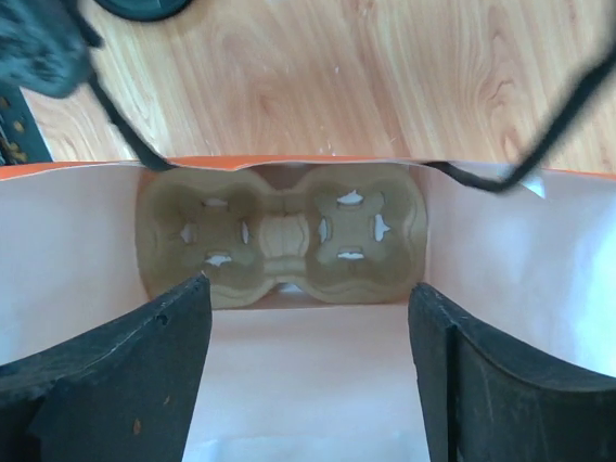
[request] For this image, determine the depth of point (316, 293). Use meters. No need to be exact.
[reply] 0.38
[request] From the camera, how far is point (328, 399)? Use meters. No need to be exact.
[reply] 0.21
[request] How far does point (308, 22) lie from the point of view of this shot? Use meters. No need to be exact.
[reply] 0.37
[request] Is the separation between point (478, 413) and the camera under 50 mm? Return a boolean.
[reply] false
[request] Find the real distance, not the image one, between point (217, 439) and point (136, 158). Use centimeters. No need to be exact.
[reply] 25
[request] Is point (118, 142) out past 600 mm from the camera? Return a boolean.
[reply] false
